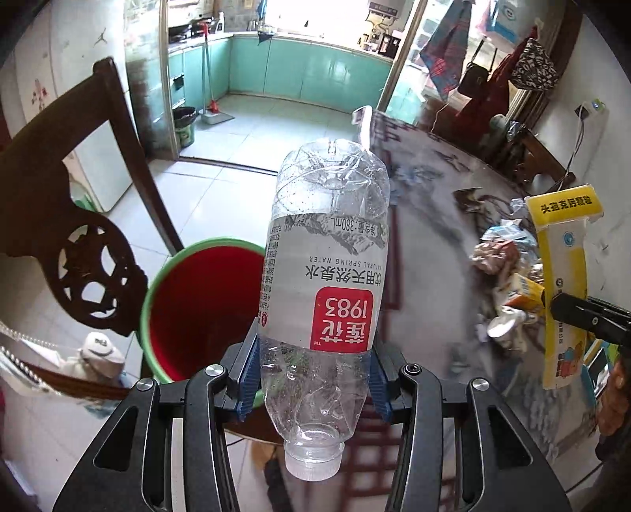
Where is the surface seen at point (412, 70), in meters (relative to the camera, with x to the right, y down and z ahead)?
(0.464, -0.864, 0.786)

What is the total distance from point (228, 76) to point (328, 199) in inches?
110.70

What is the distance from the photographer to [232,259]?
0.361 m

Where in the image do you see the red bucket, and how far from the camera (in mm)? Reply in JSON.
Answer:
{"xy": [197, 307], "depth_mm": 407}

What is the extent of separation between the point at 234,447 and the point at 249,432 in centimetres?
45.0

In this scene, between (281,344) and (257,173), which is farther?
(257,173)

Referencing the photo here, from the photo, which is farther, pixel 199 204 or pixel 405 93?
pixel 199 204

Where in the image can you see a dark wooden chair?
[79, 221]

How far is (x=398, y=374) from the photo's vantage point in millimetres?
75

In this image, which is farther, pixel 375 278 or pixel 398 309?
pixel 398 309

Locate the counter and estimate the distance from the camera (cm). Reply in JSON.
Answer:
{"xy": [434, 221], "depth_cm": 35.4}

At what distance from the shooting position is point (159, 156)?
1.364 meters

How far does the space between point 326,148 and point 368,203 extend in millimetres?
30

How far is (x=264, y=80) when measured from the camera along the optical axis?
2.010m

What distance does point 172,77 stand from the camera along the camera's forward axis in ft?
3.853

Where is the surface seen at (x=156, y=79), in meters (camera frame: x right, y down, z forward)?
(-0.916, -1.061, 0.909)

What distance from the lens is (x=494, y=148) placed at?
91.9 centimetres

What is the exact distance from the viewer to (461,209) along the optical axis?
1.300 feet

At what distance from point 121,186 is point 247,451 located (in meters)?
1.571

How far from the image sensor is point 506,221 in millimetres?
381
